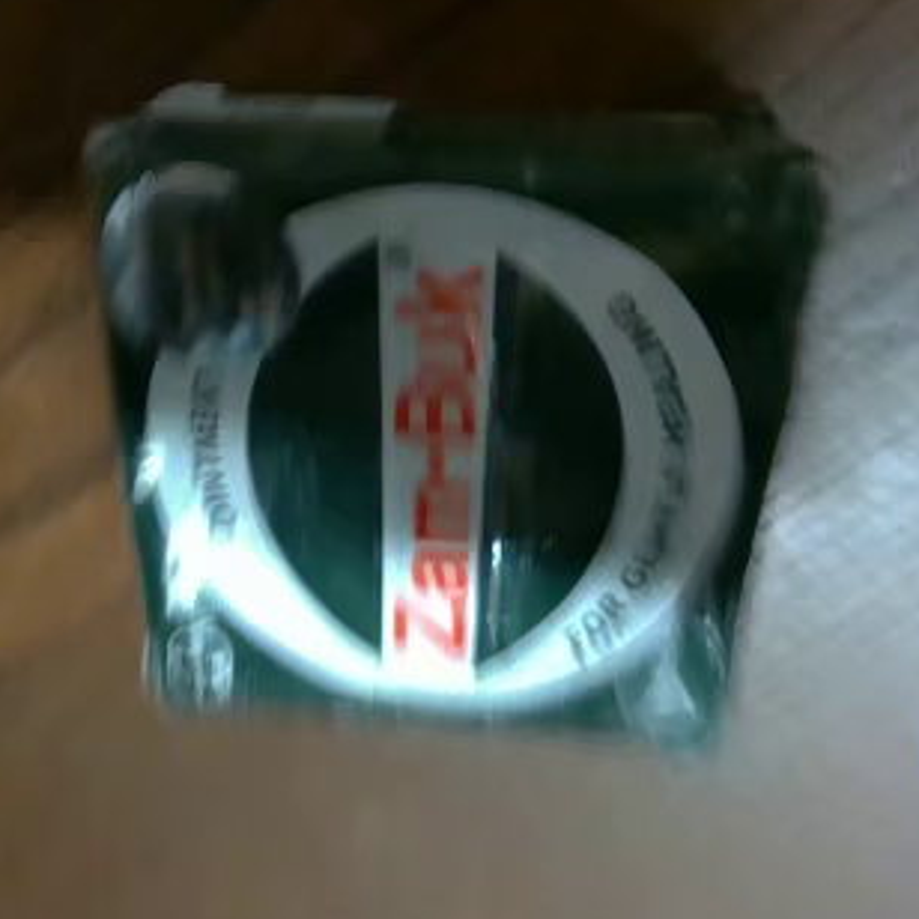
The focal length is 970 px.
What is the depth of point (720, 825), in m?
0.14
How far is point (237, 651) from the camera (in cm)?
10.5
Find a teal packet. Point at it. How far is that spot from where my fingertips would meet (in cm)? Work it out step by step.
Where the fingertips would meet: pixel (409, 772), depth: about 9.5 cm
Teal packet: pixel (458, 305), depth: about 8.5 cm
Forward = object depth - fingertip depth = 8.5 - 9.5 = -1.0 cm
Right of the fingertips: about 0.4 cm
Down from the fingertips: about -4.5 cm
Straight-line distance = sqrt(forward^2 + right^2 + down^2) = sqrt((-1.0)^2 + 0.4^2 + (-4.5)^2) = 4.6 cm
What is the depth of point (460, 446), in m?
0.09
